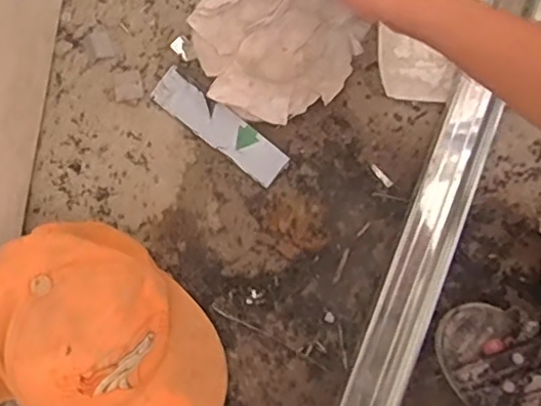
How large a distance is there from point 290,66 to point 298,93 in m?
0.034

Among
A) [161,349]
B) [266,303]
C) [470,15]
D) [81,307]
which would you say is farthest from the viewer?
[266,303]

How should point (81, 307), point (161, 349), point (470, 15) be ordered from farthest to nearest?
point (161, 349) → point (81, 307) → point (470, 15)

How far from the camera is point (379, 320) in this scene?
0.578 m

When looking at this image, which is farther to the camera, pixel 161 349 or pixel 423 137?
pixel 423 137

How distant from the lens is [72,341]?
0.480 m

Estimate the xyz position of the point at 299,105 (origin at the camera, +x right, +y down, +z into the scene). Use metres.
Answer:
(0.029, -0.101, 0.622)

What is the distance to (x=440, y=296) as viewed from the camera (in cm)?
61.3

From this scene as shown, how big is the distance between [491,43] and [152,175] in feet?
1.128

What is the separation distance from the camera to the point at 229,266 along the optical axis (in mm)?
611

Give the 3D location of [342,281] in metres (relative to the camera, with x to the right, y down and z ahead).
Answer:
(0.070, 0.076, 0.611)

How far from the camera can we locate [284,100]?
2.030 ft

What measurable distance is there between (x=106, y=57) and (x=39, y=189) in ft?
0.523

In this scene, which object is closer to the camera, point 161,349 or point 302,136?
point 161,349

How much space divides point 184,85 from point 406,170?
0.245 metres

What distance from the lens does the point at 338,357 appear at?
0.603 meters

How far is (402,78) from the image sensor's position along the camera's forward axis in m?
0.648

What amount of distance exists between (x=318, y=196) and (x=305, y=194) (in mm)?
13

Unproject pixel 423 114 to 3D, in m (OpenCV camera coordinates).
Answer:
(0.159, -0.094, 0.650)

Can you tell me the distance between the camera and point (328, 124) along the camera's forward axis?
64.4cm

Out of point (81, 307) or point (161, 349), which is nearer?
point (81, 307)

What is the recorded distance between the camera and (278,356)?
1.938 feet

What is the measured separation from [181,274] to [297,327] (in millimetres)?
125
